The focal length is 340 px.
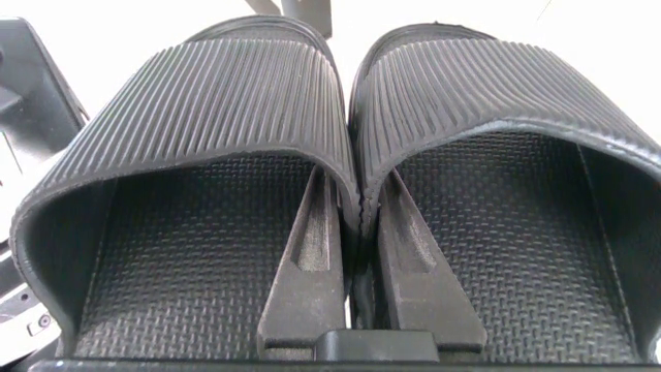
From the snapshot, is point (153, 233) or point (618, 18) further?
point (618, 18)

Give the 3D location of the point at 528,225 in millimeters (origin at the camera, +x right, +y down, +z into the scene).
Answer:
(64, 13, 109)

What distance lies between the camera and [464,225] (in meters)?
0.110

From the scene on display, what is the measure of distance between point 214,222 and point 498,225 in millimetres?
92

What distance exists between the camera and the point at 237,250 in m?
0.105

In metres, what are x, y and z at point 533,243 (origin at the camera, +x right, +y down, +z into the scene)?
(0.064, 0.018, 0.105)

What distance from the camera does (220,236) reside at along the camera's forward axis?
107 mm

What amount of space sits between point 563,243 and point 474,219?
0.087 feet

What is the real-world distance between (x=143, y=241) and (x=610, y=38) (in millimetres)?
543

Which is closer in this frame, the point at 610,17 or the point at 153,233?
the point at 153,233

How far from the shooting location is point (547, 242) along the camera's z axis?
10.5cm

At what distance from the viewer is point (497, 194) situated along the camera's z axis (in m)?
0.115

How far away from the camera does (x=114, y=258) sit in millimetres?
100

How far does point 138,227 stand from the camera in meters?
0.105

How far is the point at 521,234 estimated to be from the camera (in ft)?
0.353
